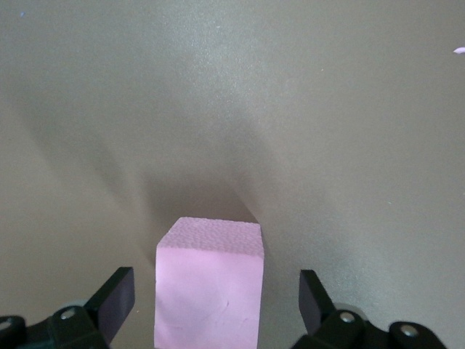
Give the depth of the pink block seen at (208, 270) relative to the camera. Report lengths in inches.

6 inches.

